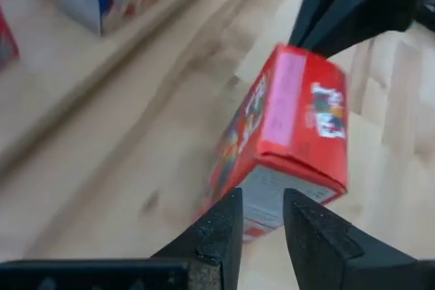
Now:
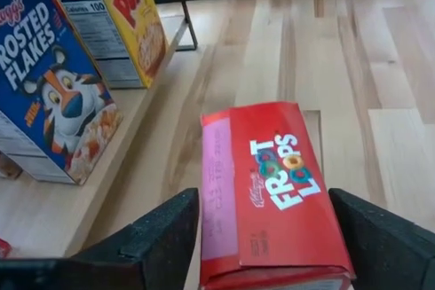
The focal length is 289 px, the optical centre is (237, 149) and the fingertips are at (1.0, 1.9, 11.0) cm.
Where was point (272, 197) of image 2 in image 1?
[318, 126]
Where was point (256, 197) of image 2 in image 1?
[308, 119]
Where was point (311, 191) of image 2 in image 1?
[340, 134]
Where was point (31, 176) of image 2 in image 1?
[57, 0]
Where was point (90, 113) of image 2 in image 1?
out of view
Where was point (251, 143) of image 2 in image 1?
[314, 84]
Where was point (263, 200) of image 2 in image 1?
[312, 124]
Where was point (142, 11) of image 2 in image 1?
out of view
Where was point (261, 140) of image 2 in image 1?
[322, 86]
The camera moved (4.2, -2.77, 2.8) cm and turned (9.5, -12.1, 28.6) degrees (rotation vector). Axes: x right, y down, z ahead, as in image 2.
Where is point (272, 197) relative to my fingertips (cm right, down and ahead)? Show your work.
In image 1: (318, 126)
Lens distortion: small
Corrected for the turn = (318, 126) rotated by (-9.5, 12.1, -28.6) degrees = (374, 118)
Shift in x = 374 − 272 = 102 px
Pixels from centre = 374 − 237 = 137 px
Depth = (focal length × move right − pixels from centre × move ahead) / shift = (289 × 4.2 − 137 × 2.8) / 102 = (1213.8 − 383.6) / 102 = 830.2 / 102 = 8.1 cm
Right of the camera = (x − centre x) × depth / focal length = (272 − 237) × 8.1 / 289 = 1.0 cm
Down from the camera = (y − centre y) × depth / focal length = (197 − 149) × 8.1 / 289 = 1.3 cm
From the fingertips = (right, down, depth) − fingertips = (1.0, 1.3, 8.1) − (1.0, 1.9, 11.0) = (0.0, -0.6, -2.9) cm
Between the fingers? maybe
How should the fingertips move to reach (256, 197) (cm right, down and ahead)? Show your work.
In image 1: (308, 119)
Lens distortion: small
Corrected for the turn = (308, 119) rotated by (-9.5, 12.1, -28.6) degrees = (360, 117)
Shift in x = 360 − 256 = 104 px
Pixels from centre = 360 − 237 = 123 px
Depth = (focal length × move right − pixels from centre × move ahead) / shift = (289 × 4.2 − 123 × 2.8) / 104 = (1213.8 − 344.4) / 104 = 869.4 / 104 = 8.4 cm
Right of the camera = (x − centre x) × depth / focal length = (256 − 237) × 8.4 / 289 = 0.6 cm
Down from the camera = (y − centre y) × depth / focal length = (197 − 149) × 8.4 / 289 = 1.4 cm
From the fingertips = (right, down, depth) − fingertips = (0.6, 1.4, 8.4) − (1.0, 1.9, 11.0) = (-0.4, -0.5, -2.6) cm
Between the fingers? maybe
